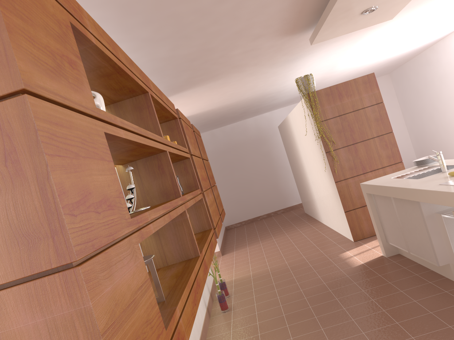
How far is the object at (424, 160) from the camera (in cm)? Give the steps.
Edge pixels: (412, 161), (436, 161)
Physical span ≈ 23.6 cm
Apparent span = 436 - 412 = 24 px
Focal length ≈ 390 px
Depth = focal length × physical span / apparent span = 390 × 23.6 / 24 = 383.5 cm
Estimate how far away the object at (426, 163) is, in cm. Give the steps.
Edge pixels: (413, 163), (438, 162)
Physical span ≈ 24.6 cm
Apparent span = √((438 - 413)² + (163 - 162)²) = 25 px
Depth = focal length × physical span / apparent span = 390 × 24.6 / 25 = 383.8 cm
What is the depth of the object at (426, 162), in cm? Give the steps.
Edge pixels: (414, 164), (436, 161)
Physical span ≈ 22.3 cm
Apparent span = √((436 - 414)² + (164 - 161)²) = 22 px
Depth = focal length × physical span / apparent span = 390 × 22.3 / 22 = 395.3 cm
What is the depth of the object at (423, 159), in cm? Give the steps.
Edge pixels: (412, 161), (436, 159)
Physical span ≈ 24.3 cm
Apparent span = √((436 - 412)² + (161 - 159)²) = 24 px
Depth = focal length × physical span / apparent span = 390 × 24.3 / 24 = 394.9 cm
